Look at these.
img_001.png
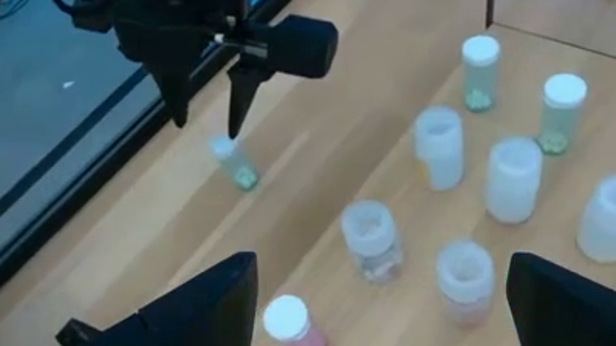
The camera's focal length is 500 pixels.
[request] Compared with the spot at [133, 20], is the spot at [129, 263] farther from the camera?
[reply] Yep
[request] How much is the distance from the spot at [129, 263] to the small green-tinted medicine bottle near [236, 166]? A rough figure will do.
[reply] 13 cm
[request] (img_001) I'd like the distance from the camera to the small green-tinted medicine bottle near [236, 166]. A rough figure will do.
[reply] 46 cm
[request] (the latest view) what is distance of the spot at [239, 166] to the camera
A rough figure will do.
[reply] 47 cm
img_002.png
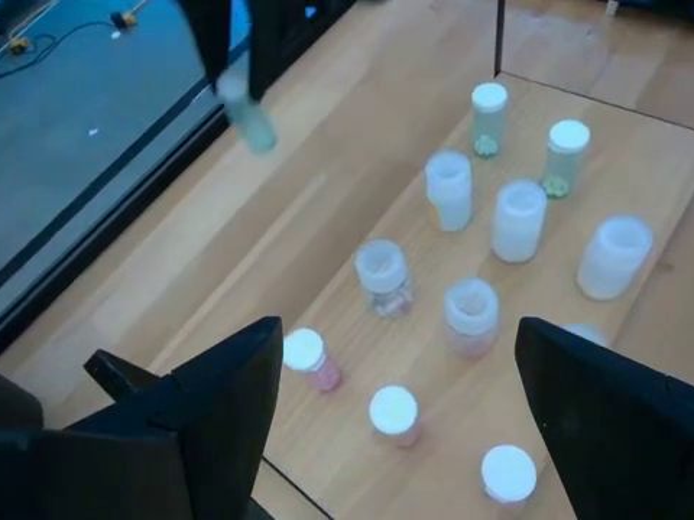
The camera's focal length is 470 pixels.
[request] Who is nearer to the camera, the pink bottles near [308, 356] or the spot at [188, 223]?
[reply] The pink bottles near [308, 356]
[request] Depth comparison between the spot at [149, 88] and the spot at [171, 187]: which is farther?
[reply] The spot at [149, 88]
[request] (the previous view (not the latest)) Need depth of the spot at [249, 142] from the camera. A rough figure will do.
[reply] 52 cm
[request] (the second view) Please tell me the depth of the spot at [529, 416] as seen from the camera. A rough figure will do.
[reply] 30 cm
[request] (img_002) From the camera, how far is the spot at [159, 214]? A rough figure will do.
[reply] 51 cm
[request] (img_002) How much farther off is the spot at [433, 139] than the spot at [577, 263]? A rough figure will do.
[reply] 15 cm
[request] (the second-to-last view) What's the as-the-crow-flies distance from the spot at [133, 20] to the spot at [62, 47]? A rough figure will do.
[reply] 230 cm
